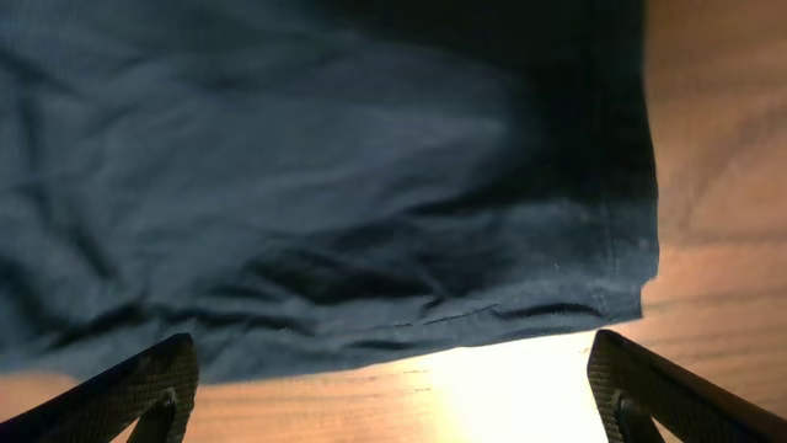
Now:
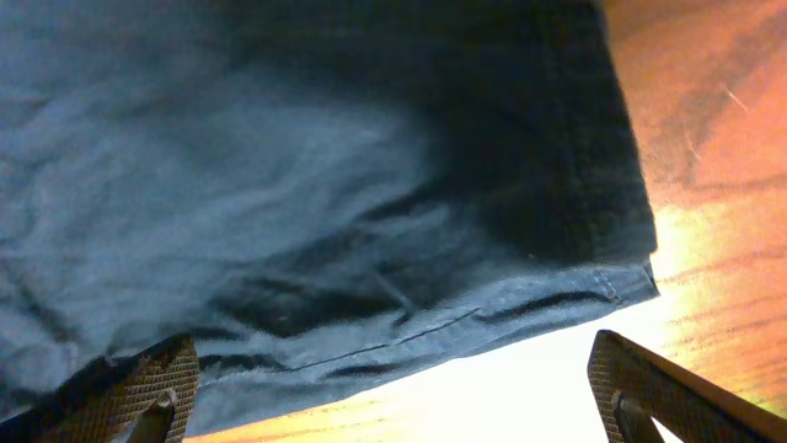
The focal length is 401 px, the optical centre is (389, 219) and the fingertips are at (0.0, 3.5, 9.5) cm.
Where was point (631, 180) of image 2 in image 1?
[648, 217]
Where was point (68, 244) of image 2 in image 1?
[126, 189]
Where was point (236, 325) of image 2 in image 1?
[272, 288]
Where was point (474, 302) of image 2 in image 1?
[498, 297]
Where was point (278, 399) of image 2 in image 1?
[297, 360]
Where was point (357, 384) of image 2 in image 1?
[373, 356]
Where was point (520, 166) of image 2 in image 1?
[558, 191]
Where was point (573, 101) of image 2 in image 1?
[612, 147]
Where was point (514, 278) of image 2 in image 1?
[537, 283]
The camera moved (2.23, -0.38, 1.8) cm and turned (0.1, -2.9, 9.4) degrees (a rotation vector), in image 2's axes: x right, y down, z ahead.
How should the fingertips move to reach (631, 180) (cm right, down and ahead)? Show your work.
In image 1: (648, 217)
Lens distortion: small
Corrected for the turn = (648, 217) rotated by (-0.1, 2.9, -9.4) degrees = (674, 172)
Parallax in x = 674 - 631 = 43 px
Pixels from centre = 674 - 389 = 285 px
Depth = (focal length · move right - pixels from centre · move ahead) / parallax = (401 · 2.23 - 285 · 1.8) / 43 = (894.23 - 513) / 43 = 381.23 / 43 = 8.9 cm
Right of the camera = (x - centre x) · depth / focal length = (631 - 389) · 8.9 / 401 = 5.4 cm
Down from the camera = (y - centre y) · depth / focal length = (180 - 219) · 8.9 / 401 = -0.9 cm
Offset = (right, down, depth) - fingertips = (5.4, -0.9, 8.9) - (0.0, 3.5, 9.5) = (5.4, -4.4, -0.6) cm
Between the fingers? no
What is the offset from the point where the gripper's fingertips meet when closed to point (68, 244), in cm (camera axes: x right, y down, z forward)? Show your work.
In image 1: (126, 189)
Lens distortion: small
Corrected for the turn = (126, 189) rotated by (-0.1, 2.9, -9.4) degrees = (153, 231)
Parallax in x = 153 - 68 = 85 px
Pixels from centre = 153 - 389 = -236 px
Depth = (focal length · move right - pixels from centre · move ahead) / parallax = (401 · 2.23 - (-236) · 1.8) / 85 = (894.23 - (-424.8)) / 85 = 1319.03 / 85 = 15.5 cm
Right of the camera ≈ -12.6 cm
Down from the camera ≈ 1.0 cm
Offset = (right, down, depth) - fingertips = (-12.6, 1.0, 15.5) - (0.0, 3.5, 9.5) = (-12.6, -2.5, 6.0) cm
Between the fingers? no
